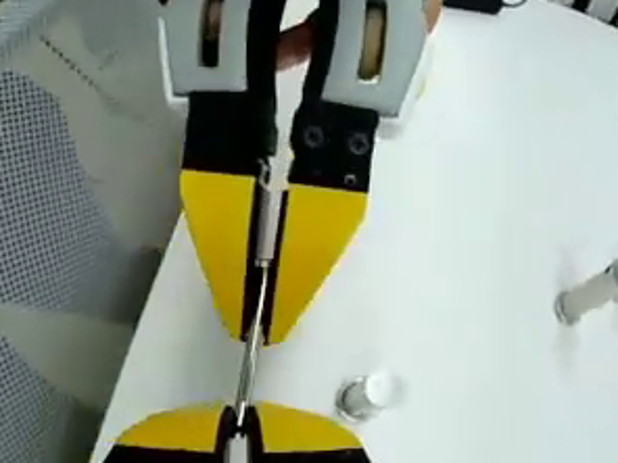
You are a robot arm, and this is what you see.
> Say the depth of the surface at (195,234). Use centimetres. Return JSON.
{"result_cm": 11.8}
> Checking: how far is the surface at (107,199) from my camera right now, in centimetres? Return JSON.
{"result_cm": 27.9}
> From the camera's point of view, is the surface at (410,188) more than 54 centimetres away? Return JSON.
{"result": false}
> I want to know how far the surface at (122,172) is from the camera. Use centimetres. Return JSON.
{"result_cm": 28.7}
> If you measured from the camera, would the surface at (477,82) or the surface at (255,188) be closer? Return JSON.
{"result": "surface at (255,188)"}
